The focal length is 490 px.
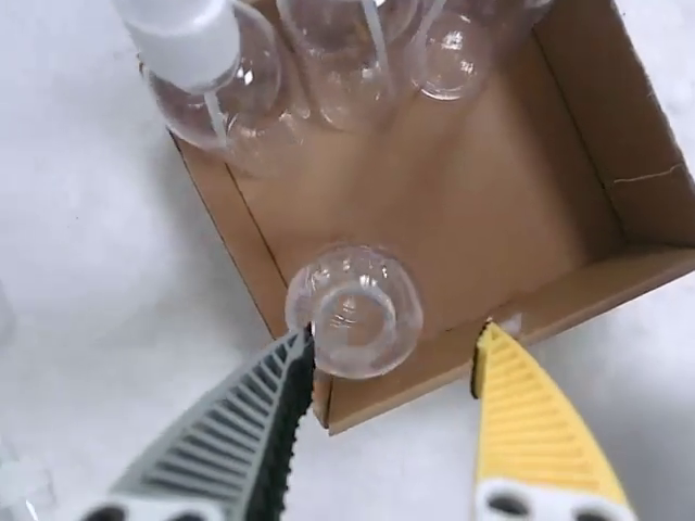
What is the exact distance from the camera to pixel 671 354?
22.8cm

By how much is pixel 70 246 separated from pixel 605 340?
25.4 cm

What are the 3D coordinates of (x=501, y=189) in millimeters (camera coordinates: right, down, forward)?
(71, -33, 228)

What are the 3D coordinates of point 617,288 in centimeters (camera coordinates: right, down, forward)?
(10.3, 1.0, 18.8)

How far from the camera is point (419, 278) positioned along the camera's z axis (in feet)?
0.75

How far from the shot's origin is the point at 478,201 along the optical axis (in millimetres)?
228

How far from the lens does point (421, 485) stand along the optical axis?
229 millimetres

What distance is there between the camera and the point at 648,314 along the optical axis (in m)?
0.23

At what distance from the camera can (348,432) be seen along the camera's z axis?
0.23 m

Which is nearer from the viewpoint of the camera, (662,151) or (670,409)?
(662,151)

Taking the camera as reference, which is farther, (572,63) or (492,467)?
(572,63)

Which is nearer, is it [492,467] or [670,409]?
[492,467]

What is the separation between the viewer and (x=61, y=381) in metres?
0.23

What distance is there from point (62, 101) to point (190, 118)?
129mm

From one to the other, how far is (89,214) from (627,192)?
0.24m

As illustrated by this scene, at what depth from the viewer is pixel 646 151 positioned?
7.36 inches

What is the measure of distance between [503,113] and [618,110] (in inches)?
1.98

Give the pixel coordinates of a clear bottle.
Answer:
(353,310)
